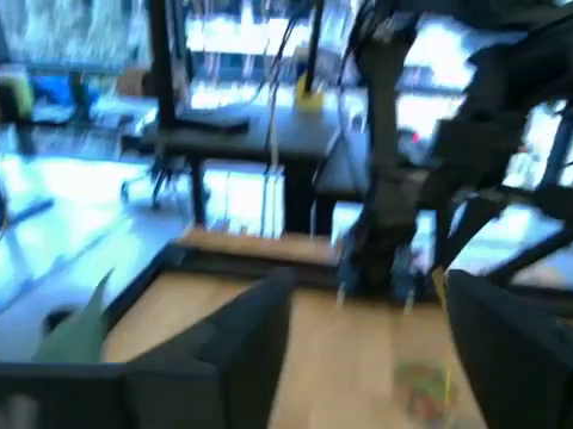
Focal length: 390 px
**Question:** What depth would a depth sensor at the camera report for pixel (413, 22)? A rough figure will do.
**Answer:** I'd estimate 48 cm.

**Question:** How far apart, point to point, are pixel (499, 167) and pixel (413, 22)? A rough figure will do.
**Answer:** I'd say 28 cm.

**Question:** pixel (281, 391) further from lens than pixel (540, 315)
Yes or no?
**Answer:** yes

**Question:** Assess if pixel (499, 167) is at a larger distance from the camera than pixel (109, 186). Yes or no?
**Answer:** no

**Question:** From this vantage point, how far off is pixel (125, 23)? A rough figure will do.
**Answer:** It's roughly 333 cm from the lens.

**Question:** How far apart, point to point, are pixel (125, 23) and pixel (109, 186)? A rough figure will do.
**Answer:** It's about 136 cm.

